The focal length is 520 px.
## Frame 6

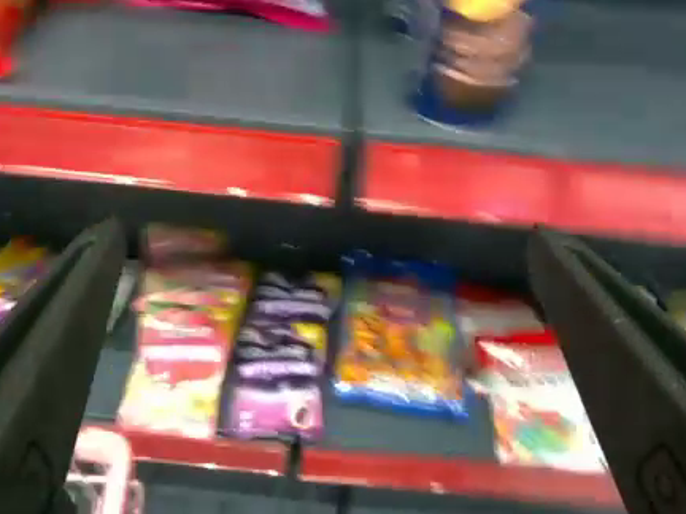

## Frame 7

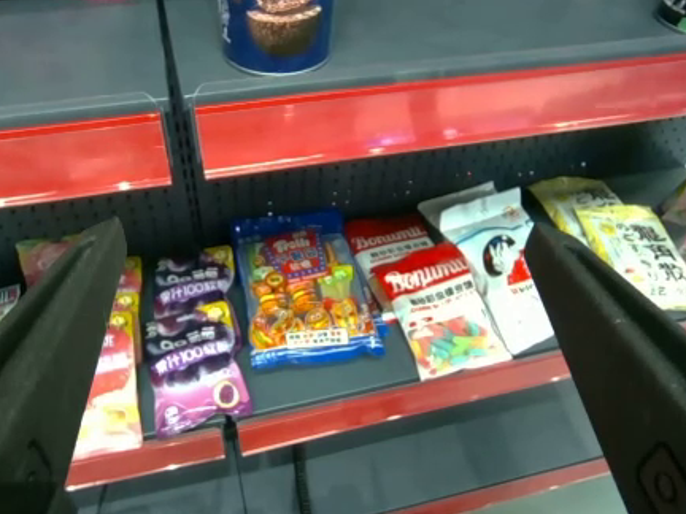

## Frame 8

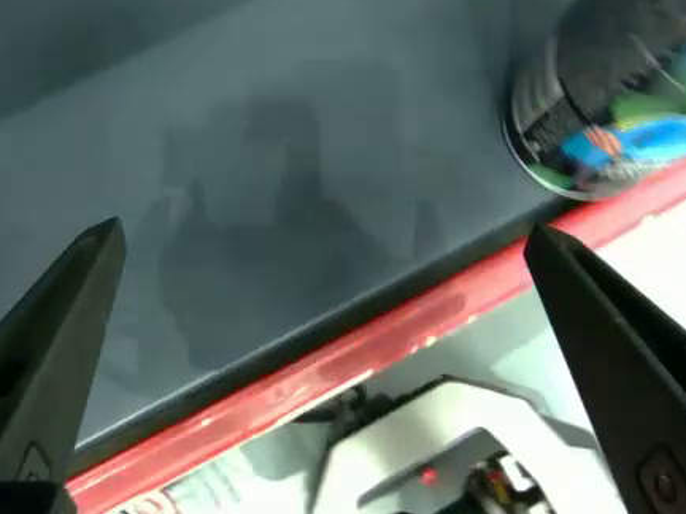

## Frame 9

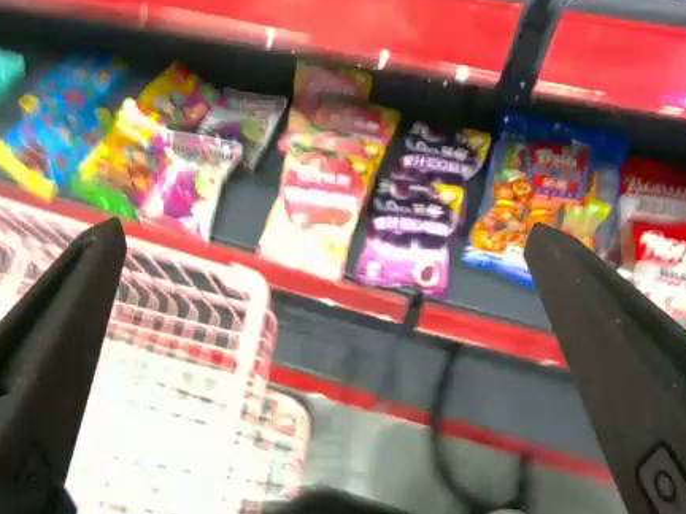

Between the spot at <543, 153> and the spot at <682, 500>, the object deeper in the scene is the spot at <543, 153>.
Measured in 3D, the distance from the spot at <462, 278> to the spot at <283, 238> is 234 millimetres.
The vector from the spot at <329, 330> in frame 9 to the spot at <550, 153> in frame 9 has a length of 548 millimetres.
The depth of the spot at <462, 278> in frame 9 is 663 millimetres.
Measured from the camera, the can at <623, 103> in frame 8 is 167 millimetres away.
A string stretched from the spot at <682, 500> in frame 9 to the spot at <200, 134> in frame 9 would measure 792 millimetres.
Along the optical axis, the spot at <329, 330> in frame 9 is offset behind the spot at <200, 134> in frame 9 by 276 millimetres.
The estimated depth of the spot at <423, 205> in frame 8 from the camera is 221 millimetres.
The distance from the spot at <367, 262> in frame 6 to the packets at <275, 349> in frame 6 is 194 millimetres.
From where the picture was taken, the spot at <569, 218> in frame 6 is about 325 millimetres away.
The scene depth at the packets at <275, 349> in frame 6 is 683 millimetres.
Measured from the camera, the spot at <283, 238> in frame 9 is 691 millimetres away.
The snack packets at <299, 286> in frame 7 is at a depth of 688 millimetres.
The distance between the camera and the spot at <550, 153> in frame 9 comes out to 703 millimetres.
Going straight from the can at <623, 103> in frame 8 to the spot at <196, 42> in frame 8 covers 173 millimetres.
